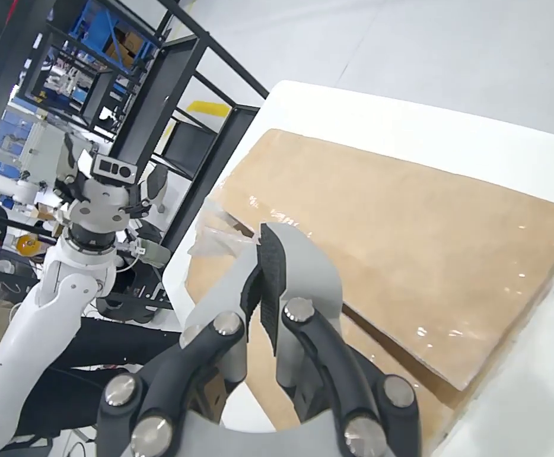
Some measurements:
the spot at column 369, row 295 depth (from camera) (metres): 0.204
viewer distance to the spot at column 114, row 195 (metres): 0.377
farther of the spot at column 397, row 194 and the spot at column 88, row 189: spot at column 88, row 189
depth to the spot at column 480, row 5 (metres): 0.985
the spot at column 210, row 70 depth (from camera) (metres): 2.194
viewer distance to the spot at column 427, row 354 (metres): 0.167
